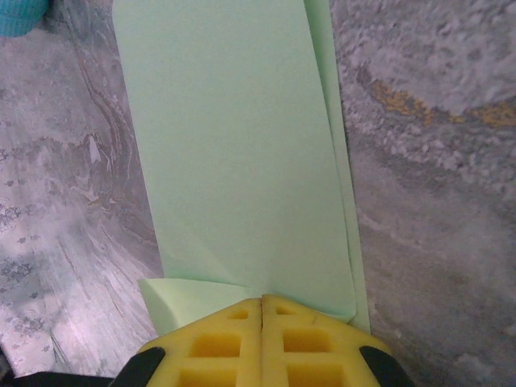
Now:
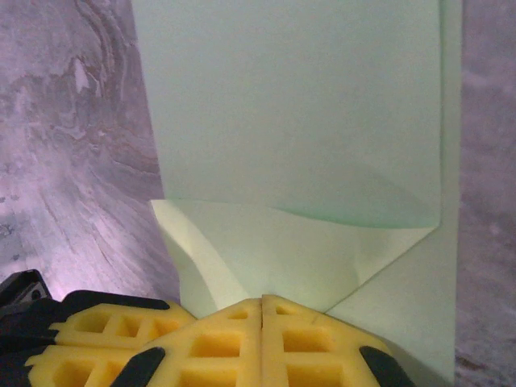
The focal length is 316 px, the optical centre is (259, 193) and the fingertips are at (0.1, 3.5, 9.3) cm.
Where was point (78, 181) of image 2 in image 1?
[92, 236]
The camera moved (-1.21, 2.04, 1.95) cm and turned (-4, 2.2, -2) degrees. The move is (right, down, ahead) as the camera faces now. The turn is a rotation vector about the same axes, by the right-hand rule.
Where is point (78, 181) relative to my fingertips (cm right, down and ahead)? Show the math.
Match in image 1: (92, 236)
Lens distortion: small
With the camera's turn undone = (92, 236) rotated by (4, -2.2, 2) degrees = (76, 208)
Shift in y = 208 − 181 = 27 px
Pixels from centre = 208 − 193 = 15 px
Depth = (focal length × move down − pixels from centre × move ahead) / shift = (316 × 2.04 − 15 × 1.95) / 27 = (644.64 − 29.25) / 27 = 615.39 / 27 = 22.8 cm
Right of the camera = (x − centre x) × depth / focal length = (78 − 259) × 22.8 / 316 = -13.1 cm
Down from the camera = (y − centre y) × depth / focal length = (181 − 193) × 22.8 / 316 = -0.9 cm
Offset = (right, down, depth) − fingertips = (-13.1, -0.9, 22.8) − (0.1, 3.5, 9.3) = (-13.2, -4.4, 13.5) cm
Would the fingertips close on that exact spot? no
